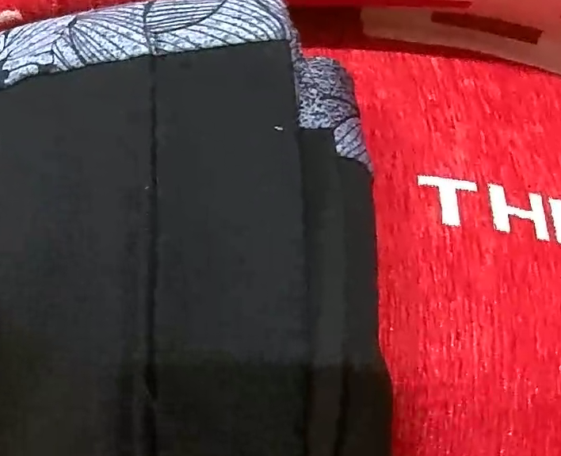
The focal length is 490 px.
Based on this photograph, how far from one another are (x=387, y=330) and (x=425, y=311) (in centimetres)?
1.8

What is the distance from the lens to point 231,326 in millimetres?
125

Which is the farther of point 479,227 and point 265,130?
point 479,227

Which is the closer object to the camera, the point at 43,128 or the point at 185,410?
the point at 185,410

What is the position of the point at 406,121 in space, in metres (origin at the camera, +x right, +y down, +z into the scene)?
(0.062, -0.054, 0.230)

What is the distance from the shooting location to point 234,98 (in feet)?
0.507

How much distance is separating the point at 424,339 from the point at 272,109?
97mm

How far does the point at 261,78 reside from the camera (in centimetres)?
15.8

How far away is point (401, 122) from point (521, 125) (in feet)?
0.229

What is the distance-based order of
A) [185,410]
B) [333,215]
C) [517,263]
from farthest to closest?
[517,263], [333,215], [185,410]

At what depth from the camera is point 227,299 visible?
0.419ft

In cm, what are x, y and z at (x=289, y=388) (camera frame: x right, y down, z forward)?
(0.3, 4.0, 12.0)

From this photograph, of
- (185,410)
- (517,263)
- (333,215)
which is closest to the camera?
(185,410)

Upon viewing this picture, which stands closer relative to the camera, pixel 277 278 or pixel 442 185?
pixel 277 278

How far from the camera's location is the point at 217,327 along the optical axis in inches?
4.90

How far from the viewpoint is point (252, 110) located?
15.3cm

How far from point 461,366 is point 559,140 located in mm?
145

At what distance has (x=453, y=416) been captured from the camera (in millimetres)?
161

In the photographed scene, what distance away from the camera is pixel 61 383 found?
119 millimetres

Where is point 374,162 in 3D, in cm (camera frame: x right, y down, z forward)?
(4.2, -3.0, 21.6)

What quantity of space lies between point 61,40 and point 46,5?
0.205 ft

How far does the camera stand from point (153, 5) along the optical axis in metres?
0.171

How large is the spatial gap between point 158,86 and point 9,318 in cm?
9.0
